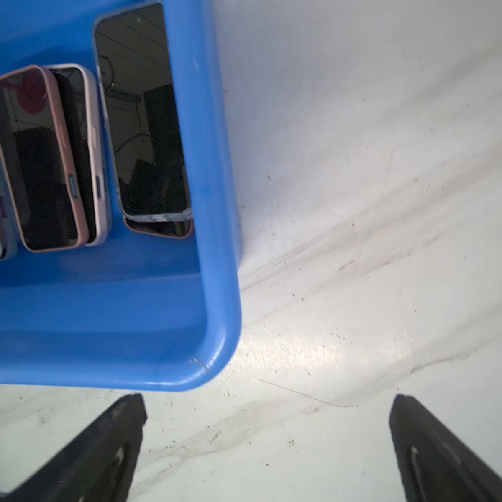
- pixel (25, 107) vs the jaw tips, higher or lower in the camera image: higher
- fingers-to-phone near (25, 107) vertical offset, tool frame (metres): 0.083 up
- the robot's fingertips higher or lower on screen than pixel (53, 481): higher
